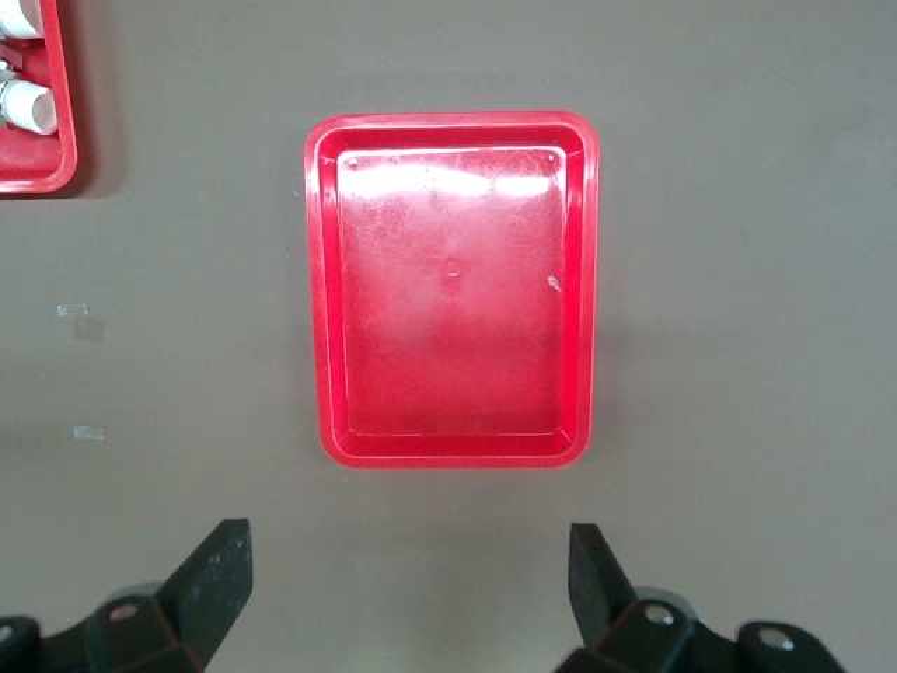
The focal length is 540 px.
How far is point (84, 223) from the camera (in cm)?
53.5
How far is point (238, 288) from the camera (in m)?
0.54
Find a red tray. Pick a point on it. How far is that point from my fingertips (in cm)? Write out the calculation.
Where the fingertips would meet: at (416, 536), depth ≈ 16.4 cm
Red tray: at (453, 223), depth ≈ 52.2 cm
Forward = object depth - fingertip depth = 52.2 - 16.4 = 35.8 cm
Right of the fingertips ≈ 1.2 cm
Down from the fingertips ≈ -17.0 cm
Straight-line distance = √(forward² + right² + down²) = √(35.8² + 1.2² + (-17.0)²) = 39.6 cm
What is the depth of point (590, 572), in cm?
12.6
